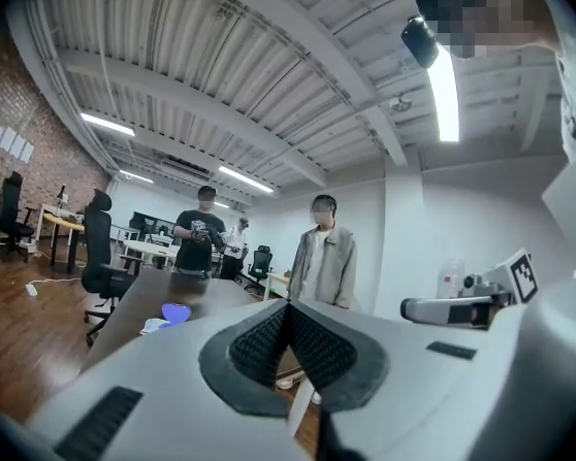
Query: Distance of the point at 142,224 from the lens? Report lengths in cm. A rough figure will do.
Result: About 436 cm from the camera.
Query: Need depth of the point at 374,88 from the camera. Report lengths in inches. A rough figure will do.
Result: Its depth is about 45 in.
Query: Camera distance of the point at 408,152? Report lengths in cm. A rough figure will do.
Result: It's roughly 187 cm from the lens.
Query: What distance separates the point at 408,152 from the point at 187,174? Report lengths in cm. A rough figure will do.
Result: Somewhere around 498 cm.
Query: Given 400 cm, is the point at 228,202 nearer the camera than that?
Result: no
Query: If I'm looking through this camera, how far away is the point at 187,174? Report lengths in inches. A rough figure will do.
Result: Its depth is about 145 in.
